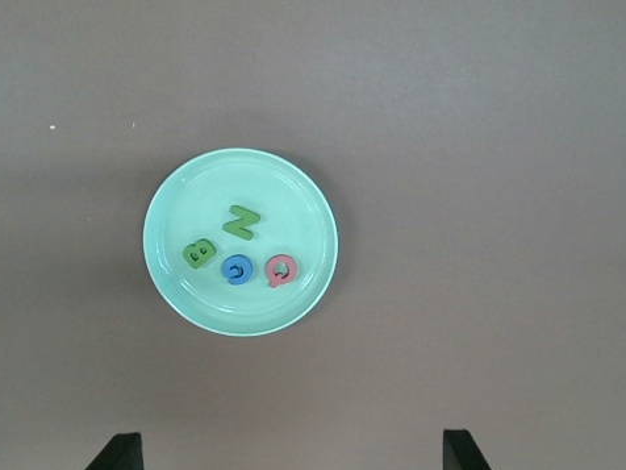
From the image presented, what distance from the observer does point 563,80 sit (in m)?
0.511

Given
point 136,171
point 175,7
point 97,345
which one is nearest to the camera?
point 175,7

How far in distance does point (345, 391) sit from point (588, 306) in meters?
0.295

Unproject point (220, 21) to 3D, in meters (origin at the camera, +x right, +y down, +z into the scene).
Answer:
(-0.089, -0.205, 0.499)

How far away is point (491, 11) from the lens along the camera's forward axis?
497 mm

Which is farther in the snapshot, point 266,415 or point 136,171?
point 266,415

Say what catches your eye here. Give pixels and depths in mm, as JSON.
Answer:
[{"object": "green plate", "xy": [284, 208], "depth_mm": 536}]

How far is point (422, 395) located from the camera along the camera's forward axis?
589 millimetres

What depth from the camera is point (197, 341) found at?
1.876 ft

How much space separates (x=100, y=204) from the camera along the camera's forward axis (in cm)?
53.8

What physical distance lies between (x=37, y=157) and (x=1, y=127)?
4.3cm

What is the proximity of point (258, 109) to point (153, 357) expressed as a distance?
29.9 centimetres

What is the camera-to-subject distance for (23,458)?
23.80 inches

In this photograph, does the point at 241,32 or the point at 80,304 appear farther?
the point at 80,304

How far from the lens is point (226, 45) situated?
0.504 metres

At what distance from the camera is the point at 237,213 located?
0.535 meters

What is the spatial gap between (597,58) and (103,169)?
0.514m

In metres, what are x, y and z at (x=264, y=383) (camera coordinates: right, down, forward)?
(-0.055, 0.172, 0.584)
